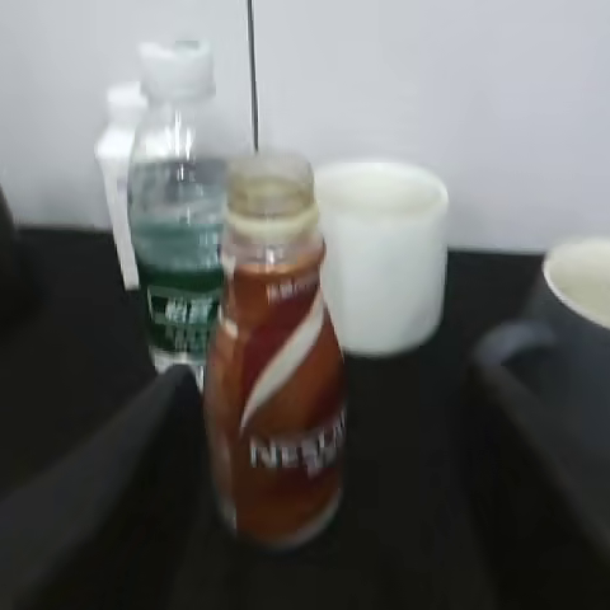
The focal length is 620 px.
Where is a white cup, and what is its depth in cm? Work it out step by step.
Position in the image: (407, 197)
Edge pixels: (381, 162), (381, 355)
Size in the image = 355 − 162 = 193 px
Real size ≈ 12.5 cm
Distance from the camera = focal length × real size ÷ size in the image = 620 × 12.5 ÷ 193 = 40.2 cm
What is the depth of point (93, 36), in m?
0.449
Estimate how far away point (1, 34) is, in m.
0.455
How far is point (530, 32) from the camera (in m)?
0.420
